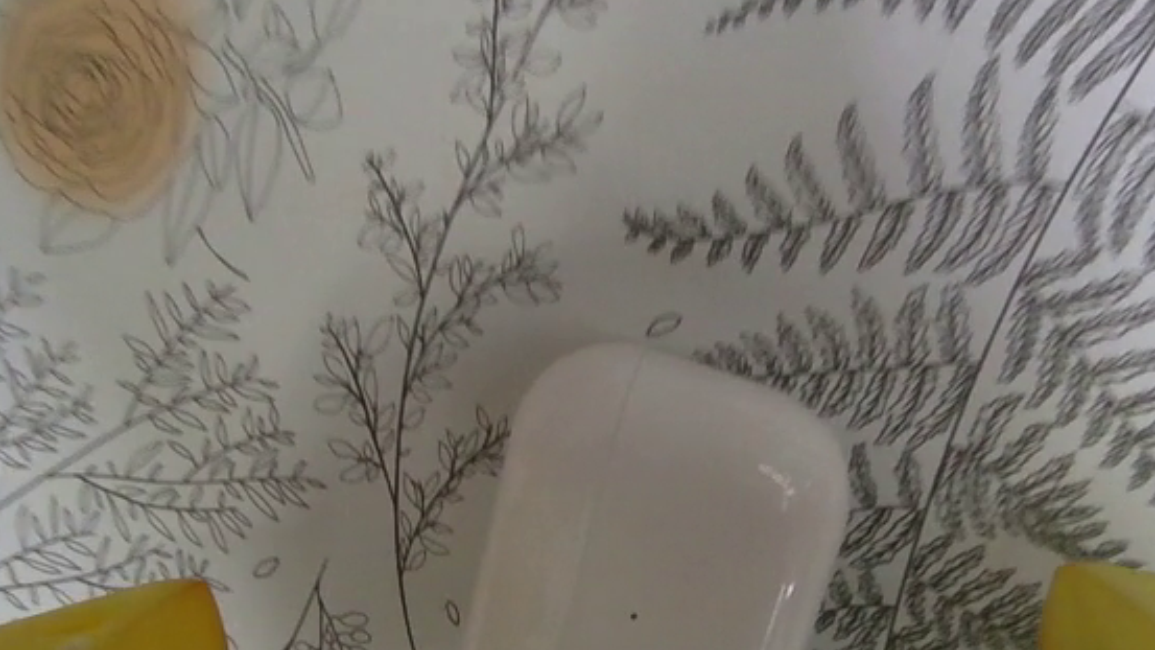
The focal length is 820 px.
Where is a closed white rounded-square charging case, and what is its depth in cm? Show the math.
Pixel: (656, 567)
Opposite edges: (492, 525), (813, 624)
Span in the image = √((813 - 492)² + (624 - 525)²) = 336 px
True span ≈ 5.0 cm
Distance from the camera = focal length × true span / span in the image = 820 × 5.0 / 336 = 12.2 cm
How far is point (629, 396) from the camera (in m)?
0.12
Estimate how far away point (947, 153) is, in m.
0.10
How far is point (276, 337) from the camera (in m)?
0.13
